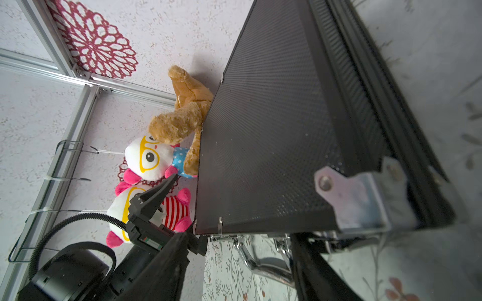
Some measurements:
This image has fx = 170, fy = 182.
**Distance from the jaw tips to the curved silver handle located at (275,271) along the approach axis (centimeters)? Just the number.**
3.9

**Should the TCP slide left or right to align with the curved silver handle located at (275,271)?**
right

